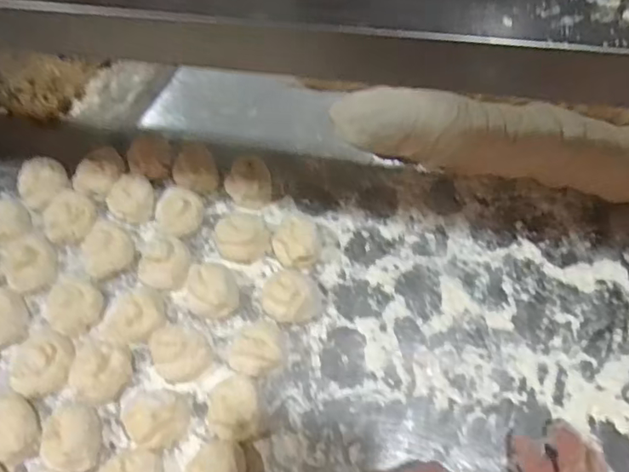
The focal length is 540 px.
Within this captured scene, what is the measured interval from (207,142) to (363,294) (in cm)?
25.3

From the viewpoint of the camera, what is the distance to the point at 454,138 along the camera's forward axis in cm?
58.2

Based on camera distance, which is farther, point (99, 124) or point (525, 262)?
point (99, 124)

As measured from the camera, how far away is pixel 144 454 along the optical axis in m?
0.457

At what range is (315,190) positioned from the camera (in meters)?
0.598

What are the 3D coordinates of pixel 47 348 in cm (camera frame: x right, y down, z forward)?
(-24.7, 10.4, 49.4)

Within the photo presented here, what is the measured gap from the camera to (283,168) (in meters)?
0.616

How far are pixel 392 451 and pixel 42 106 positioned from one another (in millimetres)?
543

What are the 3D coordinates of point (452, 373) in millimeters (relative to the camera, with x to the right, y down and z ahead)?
(129, 128, 500)

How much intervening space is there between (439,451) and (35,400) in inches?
14.62

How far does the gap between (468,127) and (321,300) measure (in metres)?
0.245

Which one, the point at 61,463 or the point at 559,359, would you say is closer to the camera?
the point at 61,463

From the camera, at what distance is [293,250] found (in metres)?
0.531

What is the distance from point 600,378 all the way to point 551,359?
0.044m

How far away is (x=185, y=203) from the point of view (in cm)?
56.3

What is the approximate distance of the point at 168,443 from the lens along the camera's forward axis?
47.5 centimetres

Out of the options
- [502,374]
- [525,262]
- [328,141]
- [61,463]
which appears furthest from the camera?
[328,141]

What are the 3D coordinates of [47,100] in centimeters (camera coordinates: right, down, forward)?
(-31.5, -16.0, 63.0)

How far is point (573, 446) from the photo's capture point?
43.5cm

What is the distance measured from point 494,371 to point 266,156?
337 millimetres

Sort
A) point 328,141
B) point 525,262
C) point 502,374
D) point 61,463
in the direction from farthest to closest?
point 328,141 > point 525,262 > point 502,374 > point 61,463

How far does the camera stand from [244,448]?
46.6 cm

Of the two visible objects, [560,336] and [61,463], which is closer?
[61,463]
